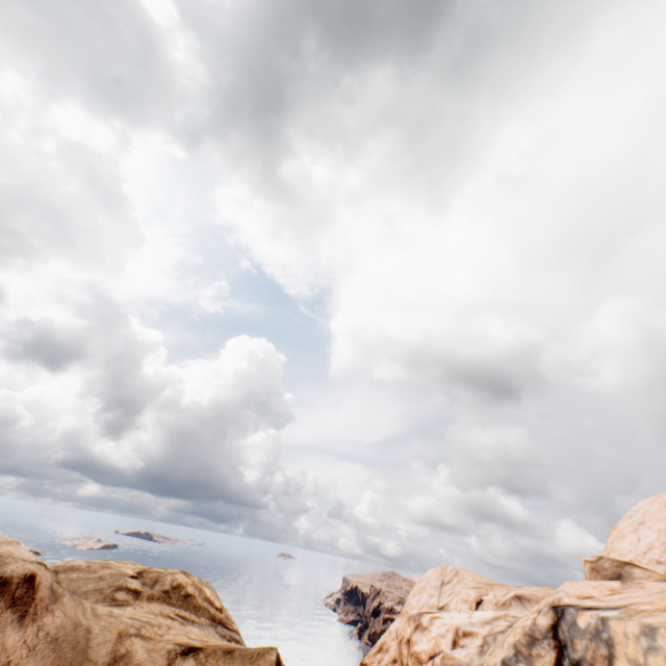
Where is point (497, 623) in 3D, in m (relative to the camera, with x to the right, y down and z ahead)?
(11.14, 19.64, 22.48)

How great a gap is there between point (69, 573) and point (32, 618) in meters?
4.39

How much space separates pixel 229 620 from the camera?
30.6 ft

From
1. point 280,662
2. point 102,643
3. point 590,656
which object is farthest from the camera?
point 590,656

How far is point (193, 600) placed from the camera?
9.27 meters

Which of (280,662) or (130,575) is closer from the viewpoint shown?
(280,662)

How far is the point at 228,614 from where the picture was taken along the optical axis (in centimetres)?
975

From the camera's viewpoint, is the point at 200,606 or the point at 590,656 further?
the point at 590,656

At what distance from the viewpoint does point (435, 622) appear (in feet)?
82.9

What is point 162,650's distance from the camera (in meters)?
5.99

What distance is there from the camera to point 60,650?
5512 mm

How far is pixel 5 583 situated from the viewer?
19.3 ft

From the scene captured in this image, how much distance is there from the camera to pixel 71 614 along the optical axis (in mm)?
6289

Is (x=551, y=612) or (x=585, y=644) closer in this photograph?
(x=585, y=644)

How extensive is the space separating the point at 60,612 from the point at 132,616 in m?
1.58

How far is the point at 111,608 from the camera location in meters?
7.68

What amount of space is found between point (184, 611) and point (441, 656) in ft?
70.7

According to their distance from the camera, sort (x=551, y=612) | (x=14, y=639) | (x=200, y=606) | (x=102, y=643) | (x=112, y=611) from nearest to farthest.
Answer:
(x=14, y=639) → (x=102, y=643) → (x=112, y=611) → (x=200, y=606) → (x=551, y=612)

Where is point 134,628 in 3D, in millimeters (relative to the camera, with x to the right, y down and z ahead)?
(-3895, 5797, 6543)

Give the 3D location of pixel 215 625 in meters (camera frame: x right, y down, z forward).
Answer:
(-3.06, 7.65, 8.70)

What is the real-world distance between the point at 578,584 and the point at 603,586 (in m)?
1.18

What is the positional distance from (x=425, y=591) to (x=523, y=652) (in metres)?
52.2

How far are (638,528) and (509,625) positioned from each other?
25.8 meters
